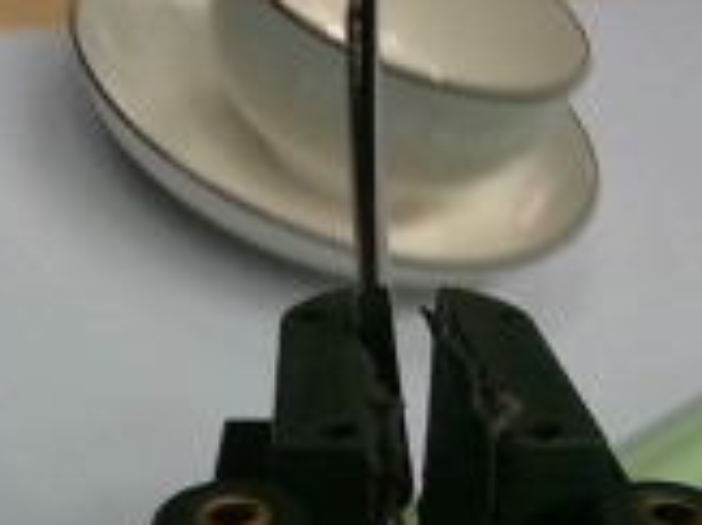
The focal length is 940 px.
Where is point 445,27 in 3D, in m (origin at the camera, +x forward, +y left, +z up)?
(0.323, -0.031, 0.078)

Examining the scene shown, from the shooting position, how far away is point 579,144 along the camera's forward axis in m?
0.34

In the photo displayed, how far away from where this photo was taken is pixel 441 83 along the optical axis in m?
0.24

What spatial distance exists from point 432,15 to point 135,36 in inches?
3.94

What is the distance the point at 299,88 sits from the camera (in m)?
0.25

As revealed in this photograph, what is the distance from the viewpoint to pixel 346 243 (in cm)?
25.0

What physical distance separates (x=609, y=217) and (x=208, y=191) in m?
0.19

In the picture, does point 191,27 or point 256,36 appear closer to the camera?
point 256,36

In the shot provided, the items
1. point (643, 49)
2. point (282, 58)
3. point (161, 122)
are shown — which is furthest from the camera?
point (643, 49)

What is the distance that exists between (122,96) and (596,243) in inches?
7.08

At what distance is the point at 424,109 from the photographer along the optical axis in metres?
0.25

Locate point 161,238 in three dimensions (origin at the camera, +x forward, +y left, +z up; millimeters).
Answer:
(273, 55, 7)

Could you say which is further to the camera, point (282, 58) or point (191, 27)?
point (191, 27)

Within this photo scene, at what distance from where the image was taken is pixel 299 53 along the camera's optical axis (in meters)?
0.25

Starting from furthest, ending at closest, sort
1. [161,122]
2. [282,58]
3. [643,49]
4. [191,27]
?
[643,49], [191,27], [161,122], [282,58]

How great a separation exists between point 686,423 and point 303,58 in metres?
0.15

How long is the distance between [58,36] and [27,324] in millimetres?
139

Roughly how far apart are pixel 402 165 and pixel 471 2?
8.6 cm

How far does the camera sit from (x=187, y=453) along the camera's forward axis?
21.9 centimetres

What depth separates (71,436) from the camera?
0.21 metres

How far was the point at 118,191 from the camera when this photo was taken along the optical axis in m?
0.28

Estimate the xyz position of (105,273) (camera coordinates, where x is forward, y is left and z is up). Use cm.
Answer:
(25.4, 6.7, -0.3)
